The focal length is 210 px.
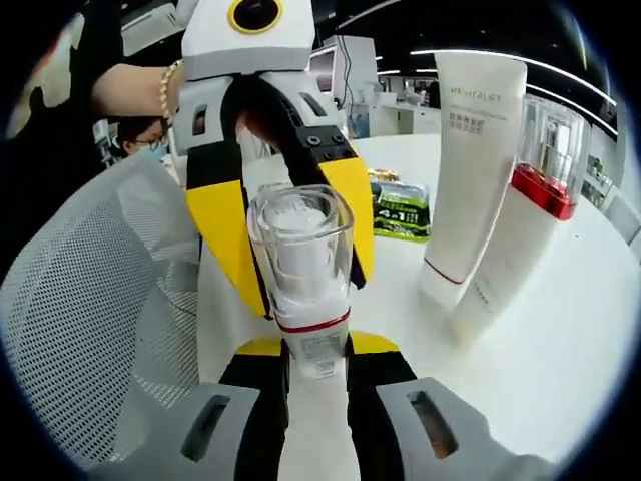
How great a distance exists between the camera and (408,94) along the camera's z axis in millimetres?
3251

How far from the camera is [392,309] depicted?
0.16 meters

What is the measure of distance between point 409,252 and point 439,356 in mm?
119

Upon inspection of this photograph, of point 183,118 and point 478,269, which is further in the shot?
point 478,269

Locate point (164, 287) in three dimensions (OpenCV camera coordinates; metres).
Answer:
(-0.180, 0.054, 0.200)

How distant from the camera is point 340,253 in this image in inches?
2.43

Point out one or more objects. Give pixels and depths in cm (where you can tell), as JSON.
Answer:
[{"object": "green sachet", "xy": [401, 215], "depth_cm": 26.6}, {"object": "clear cap", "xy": [302, 271]}, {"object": "white mesh chair", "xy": [85, 321]}, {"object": "white tube", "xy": [471, 160], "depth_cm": 9.2}]

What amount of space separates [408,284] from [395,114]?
12.760 ft

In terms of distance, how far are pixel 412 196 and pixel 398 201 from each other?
0.03 m

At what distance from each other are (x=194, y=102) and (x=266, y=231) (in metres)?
0.09

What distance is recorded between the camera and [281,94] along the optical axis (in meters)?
0.09

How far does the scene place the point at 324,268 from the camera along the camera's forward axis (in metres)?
0.06

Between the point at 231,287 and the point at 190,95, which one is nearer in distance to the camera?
the point at 190,95

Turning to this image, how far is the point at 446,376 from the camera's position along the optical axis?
0.353 feet

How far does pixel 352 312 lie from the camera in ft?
0.55

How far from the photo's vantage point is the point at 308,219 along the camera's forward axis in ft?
0.19

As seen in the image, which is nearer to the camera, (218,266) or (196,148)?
(196,148)

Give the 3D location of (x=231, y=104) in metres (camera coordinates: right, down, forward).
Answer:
(-0.049, -0.078, 0.096)
